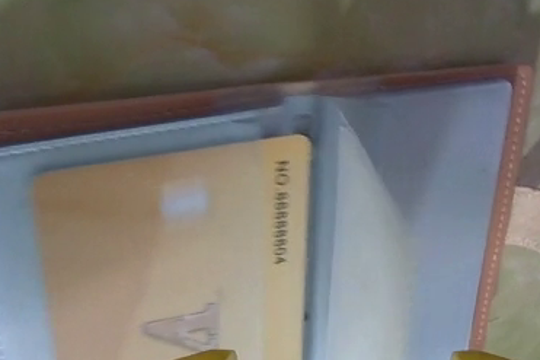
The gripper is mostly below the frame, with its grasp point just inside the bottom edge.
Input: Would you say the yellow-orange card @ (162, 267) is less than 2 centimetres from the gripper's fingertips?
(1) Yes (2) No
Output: 2
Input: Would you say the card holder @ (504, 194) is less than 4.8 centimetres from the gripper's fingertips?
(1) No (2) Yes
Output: 1
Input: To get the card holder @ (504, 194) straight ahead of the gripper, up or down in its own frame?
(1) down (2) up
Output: 1
